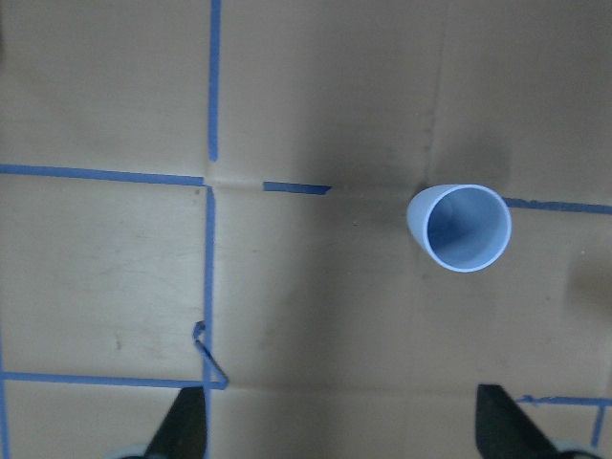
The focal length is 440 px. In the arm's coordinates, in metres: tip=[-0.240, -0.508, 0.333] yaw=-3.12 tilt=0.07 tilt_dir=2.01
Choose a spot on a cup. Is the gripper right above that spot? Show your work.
Cup: pixel (460, 224)
Where the gripper would land: (311, 232)
Offset right in the picture ≈ 0.159 m
Offset up in the picture ≈ 0.011 m
Picture right, in the arm's axes = (cos(yaw), sin(yaw)) = (cos(-3.12), sin(-3.12)) = (-1.000, -0.022)
Picture up, in the arm's axes = (-sin(yaw), cos(yaw)) = (0.022, -1.000)
Move = offset right × picture right + offset up × picture up = 0.159 × (-1.000, -0.022) + 0.011 × (0.022, -1.000) = (-0.159, -0.014) m
Target = tip + move = (-0.240, -0.508) + (-0.159, -0.014) = (-0.399, -0.522) m
Distance to move = √((-0.159)² + (-0.014)²) = 0.160 m
Lined up (within 0.02 m)? 0.160 ≥ 0.02, so no
